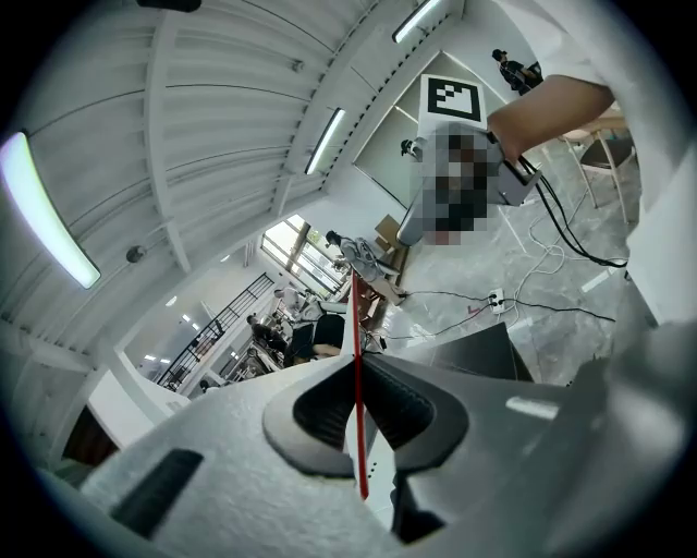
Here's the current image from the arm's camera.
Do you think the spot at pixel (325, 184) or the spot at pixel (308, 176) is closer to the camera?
spot at pixel (308, 176)
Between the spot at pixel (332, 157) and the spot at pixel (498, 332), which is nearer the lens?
spot at pixel (498, 332)
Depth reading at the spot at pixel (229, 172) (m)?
1.51
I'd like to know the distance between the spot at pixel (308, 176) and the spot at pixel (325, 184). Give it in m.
1.06
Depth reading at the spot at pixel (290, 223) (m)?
5.57
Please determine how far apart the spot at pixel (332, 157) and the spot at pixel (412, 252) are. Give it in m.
3.02
